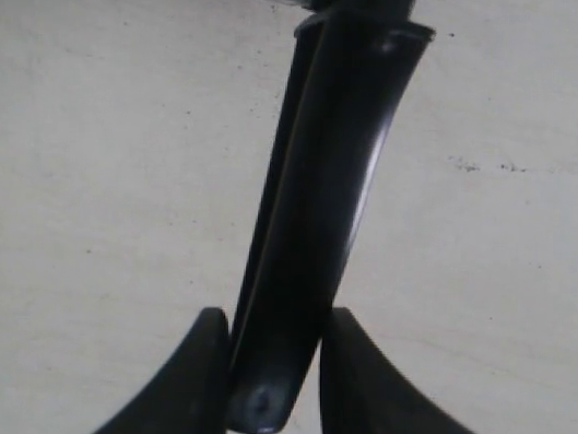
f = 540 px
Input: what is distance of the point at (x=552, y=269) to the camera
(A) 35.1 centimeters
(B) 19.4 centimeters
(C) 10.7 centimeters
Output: (B)
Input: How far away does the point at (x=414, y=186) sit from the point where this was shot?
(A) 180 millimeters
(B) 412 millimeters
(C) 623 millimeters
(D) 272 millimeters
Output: (A)
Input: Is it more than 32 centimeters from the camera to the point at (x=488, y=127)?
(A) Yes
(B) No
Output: (B)
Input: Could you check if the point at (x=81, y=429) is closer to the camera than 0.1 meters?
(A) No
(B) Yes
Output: (A)
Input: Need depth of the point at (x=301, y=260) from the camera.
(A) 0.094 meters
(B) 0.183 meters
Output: (A)
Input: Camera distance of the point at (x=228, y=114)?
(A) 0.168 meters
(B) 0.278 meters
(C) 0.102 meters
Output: (A)
